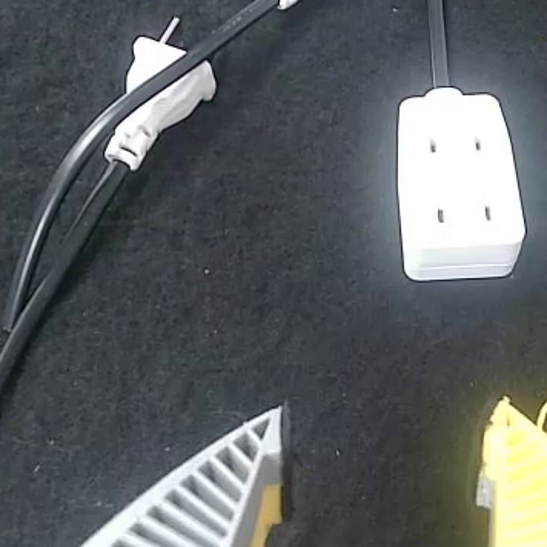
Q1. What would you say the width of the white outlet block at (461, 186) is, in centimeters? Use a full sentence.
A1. The span of the white outlet block at (461, 186) from edge to edge is 3.1cm.

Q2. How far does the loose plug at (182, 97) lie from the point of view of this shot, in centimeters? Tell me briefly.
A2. The scene depth at the loose plug at (182, 97) is 19.9cm.

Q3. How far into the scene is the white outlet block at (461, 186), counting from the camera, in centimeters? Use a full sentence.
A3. From the lens, the white outlet block at (461, 186) is about 17.6cm away.

